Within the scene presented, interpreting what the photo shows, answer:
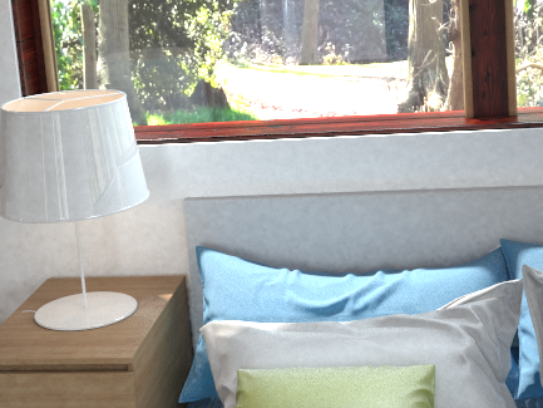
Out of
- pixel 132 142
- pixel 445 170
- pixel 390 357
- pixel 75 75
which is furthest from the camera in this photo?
pixel 75 75

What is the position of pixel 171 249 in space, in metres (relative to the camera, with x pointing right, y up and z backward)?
(-0.30, -0.13, -3.27)

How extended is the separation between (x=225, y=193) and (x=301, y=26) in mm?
537

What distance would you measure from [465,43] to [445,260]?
24.3 inches

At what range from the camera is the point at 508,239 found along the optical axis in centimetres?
308

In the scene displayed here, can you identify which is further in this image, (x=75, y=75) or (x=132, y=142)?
(x=75, y=75)

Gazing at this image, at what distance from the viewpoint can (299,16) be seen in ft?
10.4

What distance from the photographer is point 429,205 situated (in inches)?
121

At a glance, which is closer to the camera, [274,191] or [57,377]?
[57,377]

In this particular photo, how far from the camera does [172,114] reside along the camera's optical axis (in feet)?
10.8

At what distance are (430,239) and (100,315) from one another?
940mm

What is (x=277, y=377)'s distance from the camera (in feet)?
8.43

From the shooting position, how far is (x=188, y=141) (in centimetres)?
319

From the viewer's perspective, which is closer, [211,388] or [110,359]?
[110,359]

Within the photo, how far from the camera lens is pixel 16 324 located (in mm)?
2960

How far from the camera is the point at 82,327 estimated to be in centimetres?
289

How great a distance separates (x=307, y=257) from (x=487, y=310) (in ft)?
2.08

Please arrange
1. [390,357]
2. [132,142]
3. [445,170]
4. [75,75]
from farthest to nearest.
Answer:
[75,75] → [445,170] → [132,142] → [390,357]

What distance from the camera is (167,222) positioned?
3251 millimetres

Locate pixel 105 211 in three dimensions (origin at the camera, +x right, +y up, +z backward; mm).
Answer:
(-420, -17, -2775)

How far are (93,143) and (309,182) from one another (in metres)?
0.70

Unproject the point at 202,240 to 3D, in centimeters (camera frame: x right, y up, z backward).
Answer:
(-20, -10, -321)

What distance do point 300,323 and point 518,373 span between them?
0.57m
